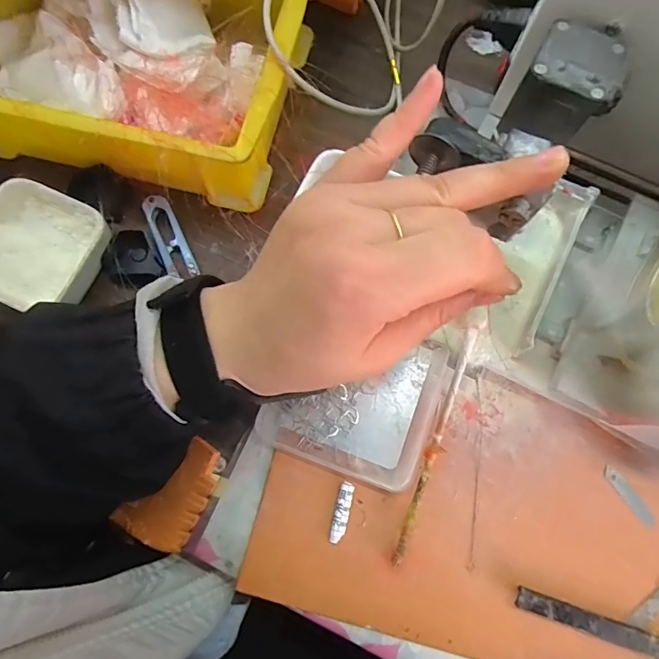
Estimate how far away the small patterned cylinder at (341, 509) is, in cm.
27.4
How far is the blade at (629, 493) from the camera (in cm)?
28.0
